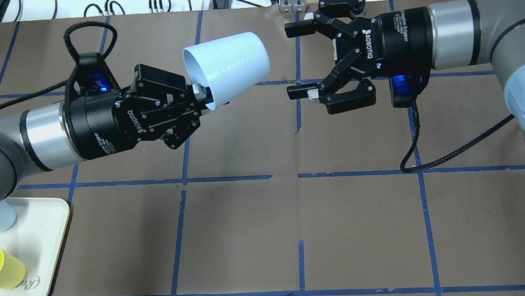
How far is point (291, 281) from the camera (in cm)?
79.6
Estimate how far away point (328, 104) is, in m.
0.498
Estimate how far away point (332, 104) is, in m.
0.498
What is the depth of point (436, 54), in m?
0.481
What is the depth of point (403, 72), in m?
0.505
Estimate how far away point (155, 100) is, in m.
0.503
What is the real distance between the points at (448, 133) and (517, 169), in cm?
15.1
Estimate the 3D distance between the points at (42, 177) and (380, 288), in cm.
73.7
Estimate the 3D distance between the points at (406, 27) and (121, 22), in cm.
86.8
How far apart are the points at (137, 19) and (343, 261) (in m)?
0.802
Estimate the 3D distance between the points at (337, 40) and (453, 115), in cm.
49.8
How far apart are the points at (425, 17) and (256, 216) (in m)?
0.505
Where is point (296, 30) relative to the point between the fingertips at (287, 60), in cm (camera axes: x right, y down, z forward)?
1.1, -4.3, 1.1
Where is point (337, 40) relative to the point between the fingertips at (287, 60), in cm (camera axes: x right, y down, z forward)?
6.0, -2.0, -1.9
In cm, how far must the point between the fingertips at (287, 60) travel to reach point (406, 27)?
14.8
